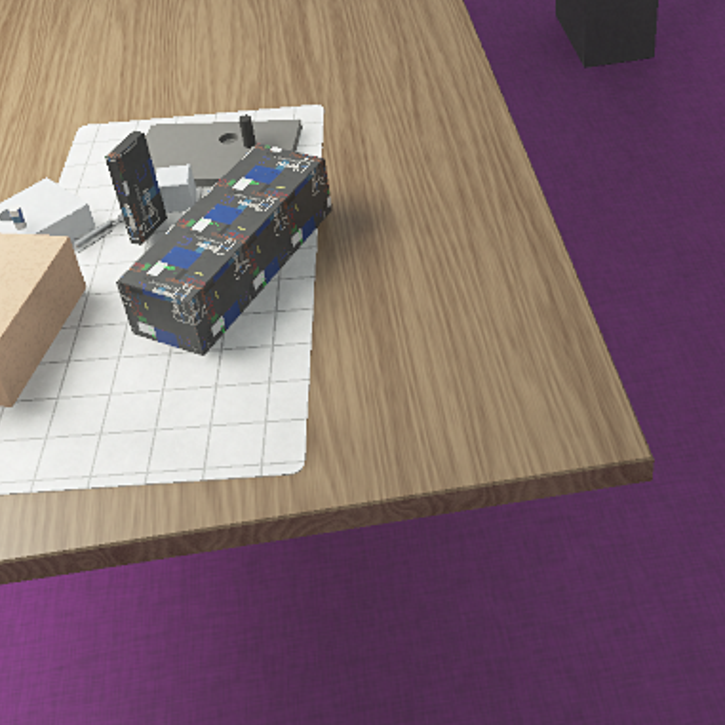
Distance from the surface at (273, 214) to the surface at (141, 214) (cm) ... 15.7
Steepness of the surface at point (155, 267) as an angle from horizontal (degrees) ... 0
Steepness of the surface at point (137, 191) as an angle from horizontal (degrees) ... 90
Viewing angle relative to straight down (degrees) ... 47
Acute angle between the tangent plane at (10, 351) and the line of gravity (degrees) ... 0
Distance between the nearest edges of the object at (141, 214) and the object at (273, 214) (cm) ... 7.4
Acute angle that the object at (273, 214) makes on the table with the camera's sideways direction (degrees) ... 62
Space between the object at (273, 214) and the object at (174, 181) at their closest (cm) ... 5.7
